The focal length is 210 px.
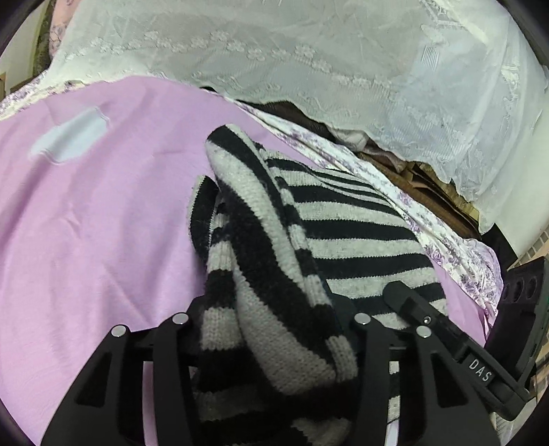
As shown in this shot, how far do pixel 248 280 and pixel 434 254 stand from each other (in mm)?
450

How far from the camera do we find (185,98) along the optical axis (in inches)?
14.04

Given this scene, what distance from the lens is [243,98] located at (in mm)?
516

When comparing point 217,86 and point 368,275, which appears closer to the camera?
point 368,275

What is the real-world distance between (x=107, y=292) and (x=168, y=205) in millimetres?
99

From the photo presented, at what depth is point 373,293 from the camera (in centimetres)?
11.9

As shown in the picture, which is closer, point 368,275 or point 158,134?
point 368,275

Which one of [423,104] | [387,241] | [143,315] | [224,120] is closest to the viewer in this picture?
[143,315]

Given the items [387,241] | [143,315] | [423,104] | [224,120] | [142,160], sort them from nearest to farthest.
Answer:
[143,315] → [387,241] → [142,160] → [224,120] → [423,104]

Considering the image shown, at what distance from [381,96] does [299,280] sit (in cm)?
58.8

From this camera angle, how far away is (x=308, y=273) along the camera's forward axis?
7.6cm

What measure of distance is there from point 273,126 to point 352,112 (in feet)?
0.783

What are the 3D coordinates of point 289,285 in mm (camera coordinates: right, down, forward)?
(5, 21, 71)

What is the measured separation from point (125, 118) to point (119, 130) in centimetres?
4.5

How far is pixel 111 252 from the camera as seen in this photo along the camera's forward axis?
12.5 centimetres

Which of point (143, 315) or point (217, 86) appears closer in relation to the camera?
point (143, 315)

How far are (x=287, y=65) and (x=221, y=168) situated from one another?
1.720 feet

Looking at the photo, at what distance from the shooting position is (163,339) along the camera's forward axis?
5.9 cm

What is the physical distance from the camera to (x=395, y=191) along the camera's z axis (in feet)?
1.382

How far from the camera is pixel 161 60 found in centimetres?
41.7

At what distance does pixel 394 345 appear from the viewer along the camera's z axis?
6.3cm

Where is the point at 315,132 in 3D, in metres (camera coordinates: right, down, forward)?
(0.115, -0.253, 0.551)

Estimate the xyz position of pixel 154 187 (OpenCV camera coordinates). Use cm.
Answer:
(-11.8, -3.5, 18.5)
